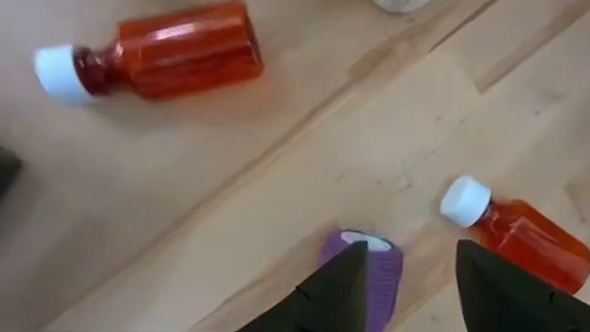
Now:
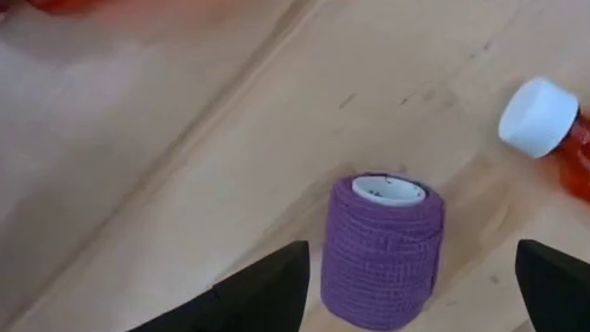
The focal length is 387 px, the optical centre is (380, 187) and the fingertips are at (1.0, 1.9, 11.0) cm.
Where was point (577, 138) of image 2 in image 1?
[490, 216]
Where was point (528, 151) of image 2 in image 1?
[460, 223]
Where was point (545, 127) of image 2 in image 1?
[470, 208]
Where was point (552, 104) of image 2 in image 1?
[474, 193]
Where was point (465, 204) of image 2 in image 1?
[416, 257]
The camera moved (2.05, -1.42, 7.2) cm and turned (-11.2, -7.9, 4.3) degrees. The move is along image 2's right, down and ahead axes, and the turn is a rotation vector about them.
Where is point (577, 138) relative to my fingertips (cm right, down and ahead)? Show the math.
Same point in image 1: (490, 216)
Lens distortion: small
Without the rotation = (490, 216) rotated by (11.2, 7.9, -4.3) degrees = (551, 129)
Shift in x = 551 − 577 = -26 px
Pixels from centre = 551 − 380 = 171 px
Depth = (focal length × move right − pixels from centre × move ahead) / shift = (387 × 2.05 − 171 × 7.2) / (-26) = (793.35 − 1231.2) / (-26) = -437.85 / (-26) = 16.8 cm
Right of the camera = (x − centre x) × depth / focal length = (577 − 380) × 16.8 / 387 = 8.6 cm
Down from the camera = (y − centre y) × depth / focal length = (138 − 187) × 16.8 / 387 = -2.1 cm
From the fingertips = (right, down, depth) − fingertips = (8.6, -2.1, 16.8) − (1.0, 1.9, 11.0) = (7.6, -4.0, 5.8) cm
Would closing now pinch that exact spot? no
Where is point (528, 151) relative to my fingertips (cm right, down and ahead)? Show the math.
Same point in image 1: (460, 223)
Lens distortion: small
Without the rotation = (460, 223) rotated by (11.2, 7.9, -4.3) degrees = (518, 139)
Shift in y = 139 − 151 = -12 px
Pixels from centre = 139 − 187 = -48 px
Depth = (focal length × move down − pixels from centre × move ahead) / shift = (387 × (-1.42) − (-48) × 7.2) / (-12) = (-549.54 − (-345.6)) / (-12) = -203.94 / (-12) = 17.0 cm
Right of the camera = (x − centre x) × depth / focal length = (528 − 380) × 17.0 / 387 = 6.5 cm
Down from the camera = (y − centre y) × depth / focal length = (151 − 187) × 17.0 / 387 = -1.6 cm
From the fingertips = (right, down, depth) − fingertips = (6.5, -1.6, 17.0) − (1.0, 1.9, 11.0) = (5.5, -3.5, 6.0) cm
Would closing now pinch that exact spot? no
